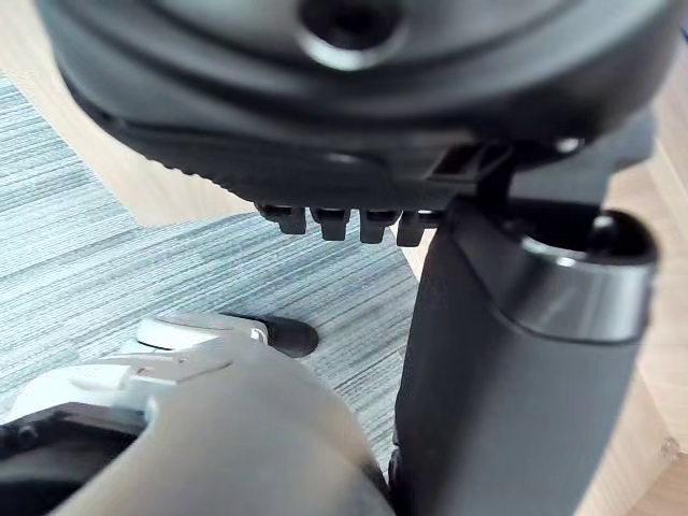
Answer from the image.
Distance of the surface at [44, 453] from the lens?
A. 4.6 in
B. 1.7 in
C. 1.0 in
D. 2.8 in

D

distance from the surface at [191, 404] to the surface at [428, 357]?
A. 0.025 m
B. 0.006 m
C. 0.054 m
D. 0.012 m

C

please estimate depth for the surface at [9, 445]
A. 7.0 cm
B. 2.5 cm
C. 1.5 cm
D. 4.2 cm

A

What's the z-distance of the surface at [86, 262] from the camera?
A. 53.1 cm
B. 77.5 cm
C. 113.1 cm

A

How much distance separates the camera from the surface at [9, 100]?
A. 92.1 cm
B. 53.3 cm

B

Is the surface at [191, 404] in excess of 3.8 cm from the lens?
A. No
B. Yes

B

